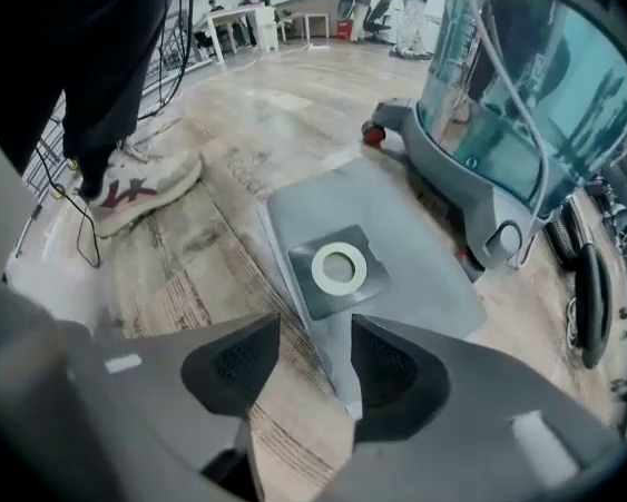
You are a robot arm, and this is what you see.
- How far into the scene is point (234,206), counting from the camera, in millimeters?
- 258mm.
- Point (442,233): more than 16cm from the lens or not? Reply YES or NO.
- YES.
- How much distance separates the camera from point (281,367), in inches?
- 6.9in.
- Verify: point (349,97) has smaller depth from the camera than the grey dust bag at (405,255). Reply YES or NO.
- NO.
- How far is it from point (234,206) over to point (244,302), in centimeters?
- 15.4cm.
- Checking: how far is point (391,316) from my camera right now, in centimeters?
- 18.7cm.
